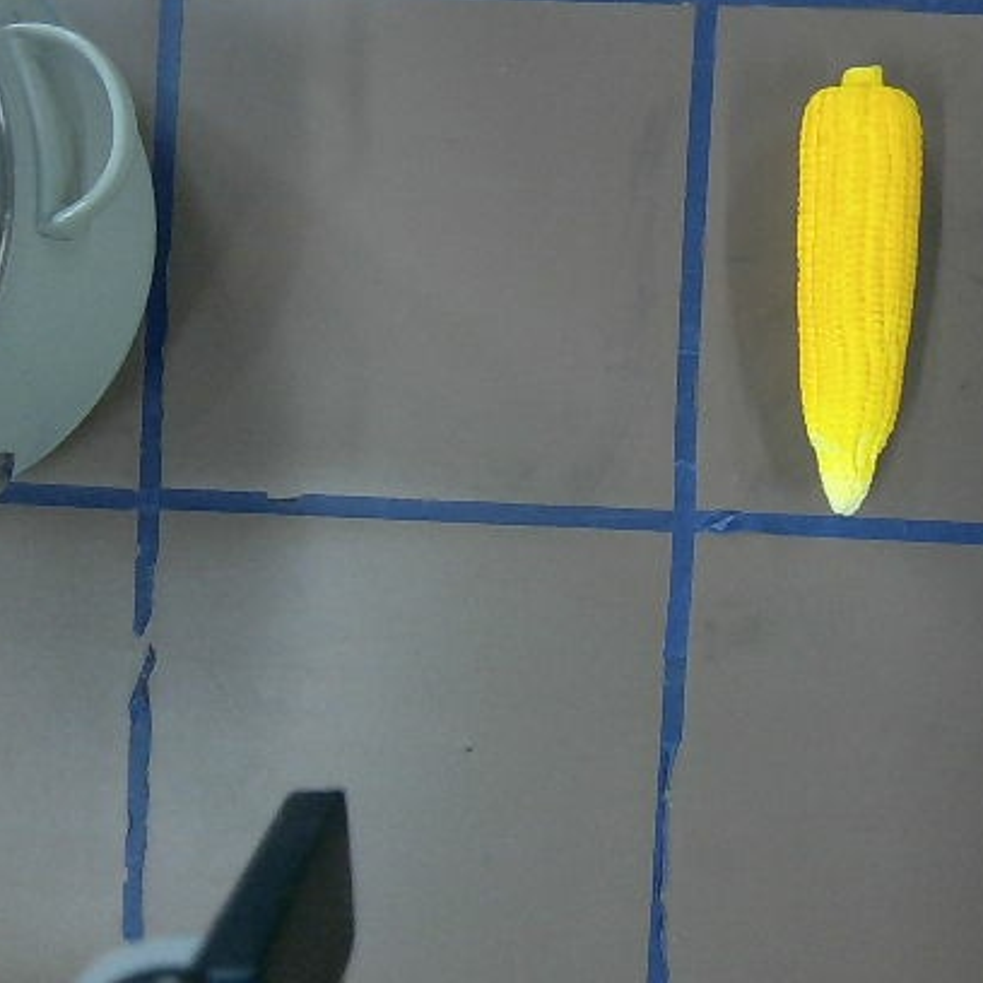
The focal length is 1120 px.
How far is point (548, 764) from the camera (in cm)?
51.7
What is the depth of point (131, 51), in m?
0.510
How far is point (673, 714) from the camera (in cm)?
51.5
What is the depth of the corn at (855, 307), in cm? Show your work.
True size ≈ 18.9 cm
Opposite edges: (850, 512), (863, 69)
Size in pixels = sqrt((863 - 850)^2 + (512 - 69)^2) = 443 px
Depth = focal length * true size / size in pixels = 1120 * 18.9 / 443 = 47.8 cm
